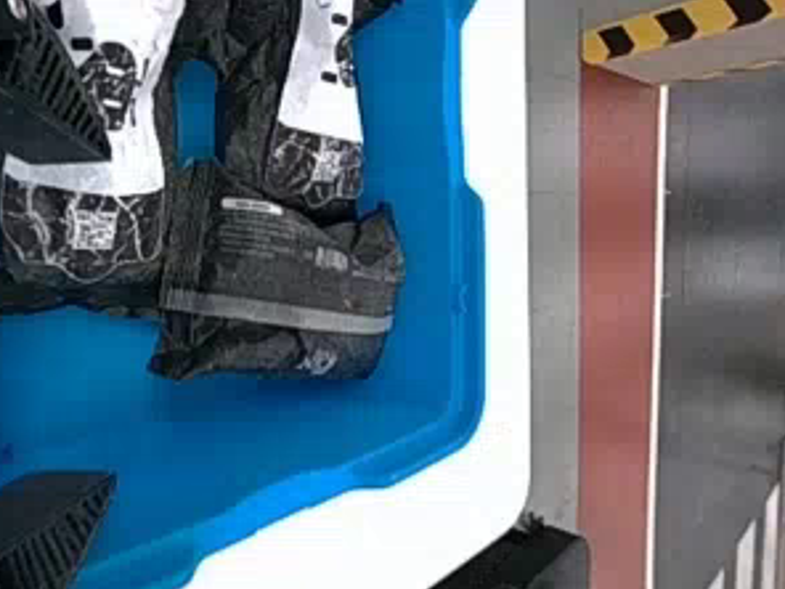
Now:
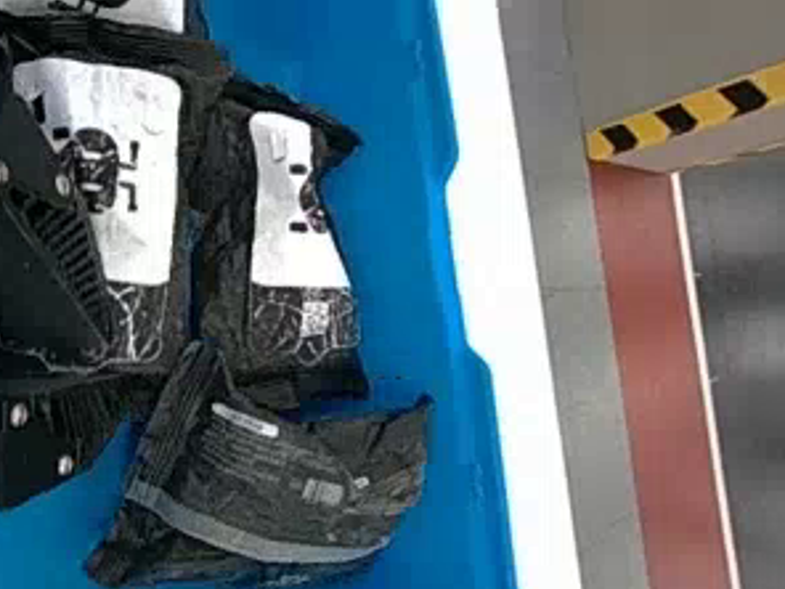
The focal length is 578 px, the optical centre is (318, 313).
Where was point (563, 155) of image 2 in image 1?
[560, 53]
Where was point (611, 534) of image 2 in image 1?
[552, 425]
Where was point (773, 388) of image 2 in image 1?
[718, 307]
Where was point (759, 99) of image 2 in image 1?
[763, 9]
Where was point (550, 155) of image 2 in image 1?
[544, 52]
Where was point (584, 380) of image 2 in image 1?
[547, 283]
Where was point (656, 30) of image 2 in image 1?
out of view
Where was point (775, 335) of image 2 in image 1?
[730, 258]
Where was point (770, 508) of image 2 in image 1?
[695, 413]
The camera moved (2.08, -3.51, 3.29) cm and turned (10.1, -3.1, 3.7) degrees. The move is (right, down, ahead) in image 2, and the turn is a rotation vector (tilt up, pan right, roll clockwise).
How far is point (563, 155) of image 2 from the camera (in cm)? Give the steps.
In image 1: (560, 53)
Lens distortion: small
Without the rotation = (560, 53) rotated by (-10.1, 3.1, -3.7) degrees = (567, 148)
Parallax in y = 148 - 155 = -7 px, too small to triangulate
Depth by eye ≈ 204.7 cm
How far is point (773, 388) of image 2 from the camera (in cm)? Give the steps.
In image 1: (718, 307)
Lens distortion: small
Without the rotation = (718, 307) rotated by (-10.1, 3.1, -3.7) degrees = (773, 383)
Parallax in y = 383 - 388 = -5 px, too small to triangulate
Depth by eye ≈ 332.8 cm
